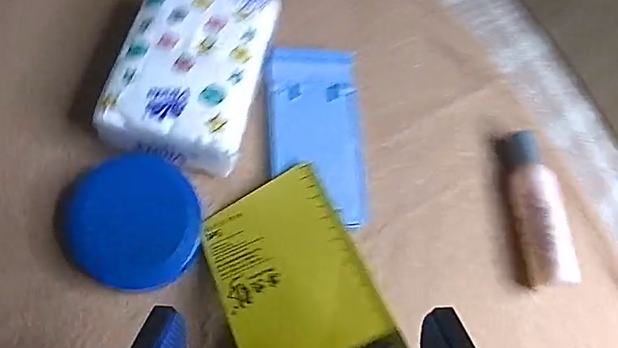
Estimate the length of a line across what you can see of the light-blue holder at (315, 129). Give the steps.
True size: about 4.1 cm
Opposite edges: (264, 140), (362, 137)
Apparent size = sqrt((362 - 264)^2 + (140 - 137)^2) = 98 px
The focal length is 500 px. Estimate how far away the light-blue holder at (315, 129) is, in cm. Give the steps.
Depth = focal length * true size / apparent size = 500 * 4.1 / 98 = 20.9 cm
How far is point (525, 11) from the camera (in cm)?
26.5
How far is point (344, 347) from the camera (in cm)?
14.7
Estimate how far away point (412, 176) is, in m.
0.209
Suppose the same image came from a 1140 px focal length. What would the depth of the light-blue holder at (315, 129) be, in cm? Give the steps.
Depth = focal length * true size / apparent size = 1140 * 4.1 / 98 = 47.7 cm
